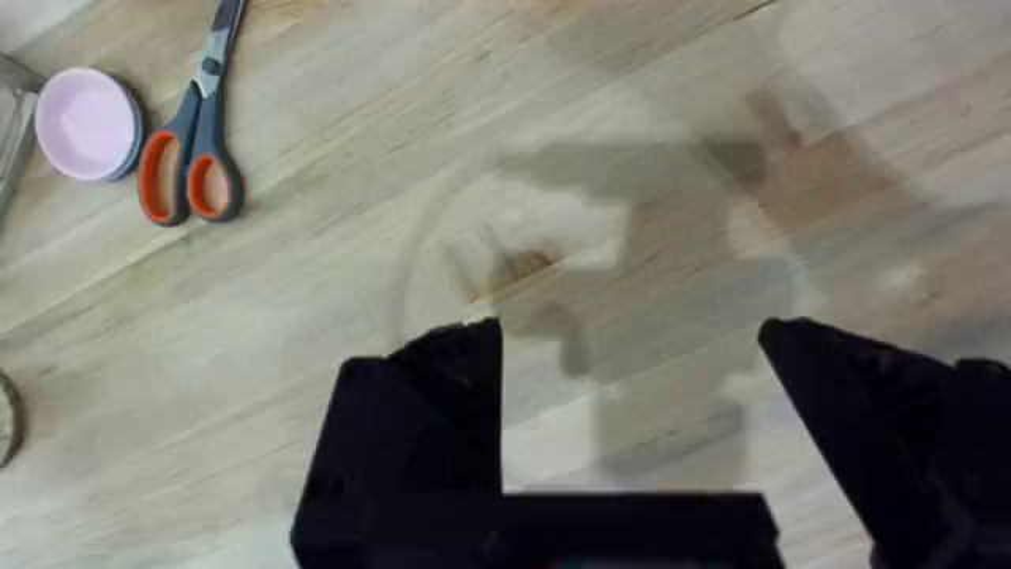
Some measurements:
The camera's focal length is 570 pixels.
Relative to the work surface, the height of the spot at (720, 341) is 0.000 m.
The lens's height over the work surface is 0.393 m.
